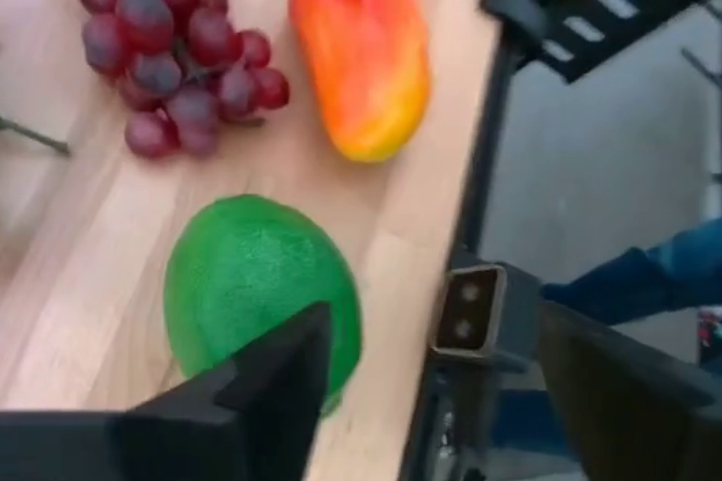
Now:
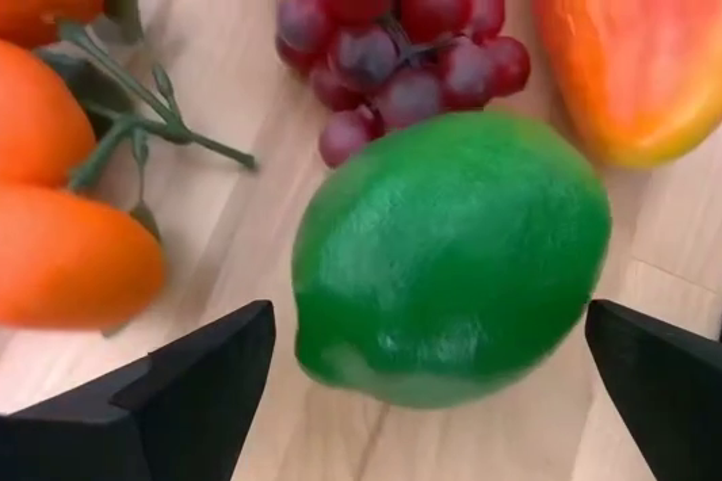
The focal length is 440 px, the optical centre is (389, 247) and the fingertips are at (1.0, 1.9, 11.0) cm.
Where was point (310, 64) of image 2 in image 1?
[117, 73]
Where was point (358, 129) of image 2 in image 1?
[156, 127]
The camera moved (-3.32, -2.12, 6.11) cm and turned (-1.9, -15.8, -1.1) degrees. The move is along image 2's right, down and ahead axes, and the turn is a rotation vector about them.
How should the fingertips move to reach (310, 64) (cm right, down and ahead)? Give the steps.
Match in image 1: (117, 73)
Lens distortion: too large to triangulate
Depth ≈ 13.7 cm
Right of the camera = (x - centre x) * depth / focal length = (310 - 389) * 13.7 / 440 = -2.5 cm
Down from the camera = (y - centre y) * depth / focal length = (64 - 247) * 13.7 / 440 = -5.7 cm
Offset = (right, down, depth) - fingertips = (-2.5, -5.7, 13.7) - (1.0, 1.9, 11.0) = (-3.5, -7.6, 2.7) cm
Between the fingers? no
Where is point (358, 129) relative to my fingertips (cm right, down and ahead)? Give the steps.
Match in image 1: (156, 127)
Lens distortion: small
Corrected for the turn = (156, 127) rotated by (1.9, 15.8, 1.1) degrees = (295, 121)
Shift in x = 295 - 358 = -63 px
Pixels from centre = 295 - 389 = -94 px
Depth = (focal length * move right - pixels from centre * move ahead) / shift = (440 * (-3.32) - (-94) * 6.11) / (-63) = (-1460.8 - (-574.34)) / (-63) = -886.46 / (-63) = 14.1 cm
Right of the camera = (x - centre x) * depth / focal length = (358 - 389) * 14.1 / 440 = -1.0 cm
Down from the camera = (y - centre y) * depth / focal length = (129 - 247) * 14.1 / 440 = -3.8 cm
Offset = (right, down, depth) - fingertips = (-1.0, -3.8, 14.1) - (1.0, 1.9, 11.0) = (-2.0, -5.7, 3.1) cm
Between the fingers? no
